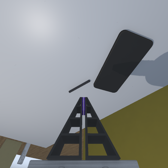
(1) distance from fingertips to the phone seen at [122, 60]?
Solution: ~0.130 m.
(2) from the fingertips, is the driver bit seen at [79, 86] under 0.05 m away
(yes/no)
Solution: No.
